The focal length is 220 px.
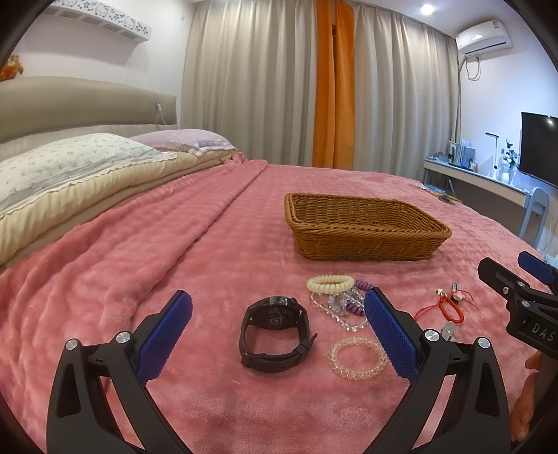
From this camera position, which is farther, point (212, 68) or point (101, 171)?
point (212, 68)

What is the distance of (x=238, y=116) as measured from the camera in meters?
1.855

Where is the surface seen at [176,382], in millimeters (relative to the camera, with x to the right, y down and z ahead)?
(-78, 115, 121)

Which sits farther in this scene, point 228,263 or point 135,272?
point 228,263

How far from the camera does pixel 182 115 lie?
187.3 cm

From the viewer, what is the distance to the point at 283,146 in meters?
1.943

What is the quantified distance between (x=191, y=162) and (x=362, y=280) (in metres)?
0.727

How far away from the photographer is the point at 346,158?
6.419 ft

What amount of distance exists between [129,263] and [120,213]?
0.169 m

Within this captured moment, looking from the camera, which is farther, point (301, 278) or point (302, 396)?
point (301, 278)

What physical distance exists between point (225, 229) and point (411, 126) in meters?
2.297

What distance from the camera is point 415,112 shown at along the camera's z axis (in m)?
1.672

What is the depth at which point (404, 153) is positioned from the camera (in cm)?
187.4

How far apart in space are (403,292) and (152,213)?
47.6 centimetres

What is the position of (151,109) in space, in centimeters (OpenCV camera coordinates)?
(-87.7, -84.4, 112.0)

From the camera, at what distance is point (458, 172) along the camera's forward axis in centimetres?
130.9

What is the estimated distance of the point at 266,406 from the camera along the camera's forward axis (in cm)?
11.3
